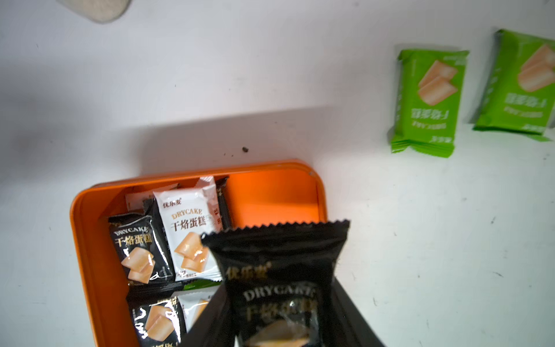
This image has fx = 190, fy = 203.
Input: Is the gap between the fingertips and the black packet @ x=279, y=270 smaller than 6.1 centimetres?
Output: Yes
